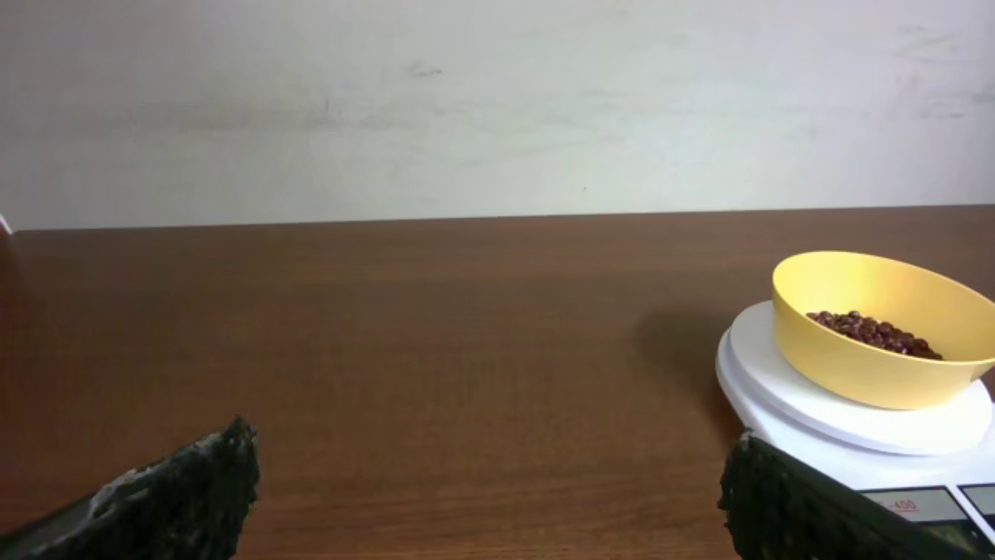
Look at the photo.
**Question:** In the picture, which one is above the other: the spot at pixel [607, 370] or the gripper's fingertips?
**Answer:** the spot at pixel [607, 370]

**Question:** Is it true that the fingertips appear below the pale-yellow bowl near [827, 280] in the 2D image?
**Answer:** yes

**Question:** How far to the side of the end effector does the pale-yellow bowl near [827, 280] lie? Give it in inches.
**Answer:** right: 9.1 inches

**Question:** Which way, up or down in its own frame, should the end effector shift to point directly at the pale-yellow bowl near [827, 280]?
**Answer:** down

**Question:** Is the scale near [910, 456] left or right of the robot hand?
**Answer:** right

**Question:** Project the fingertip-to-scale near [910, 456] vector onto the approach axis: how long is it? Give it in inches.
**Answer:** 5.2 inches

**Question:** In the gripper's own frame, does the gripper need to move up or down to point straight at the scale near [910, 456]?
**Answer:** down

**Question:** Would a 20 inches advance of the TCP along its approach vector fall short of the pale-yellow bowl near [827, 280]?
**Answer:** no

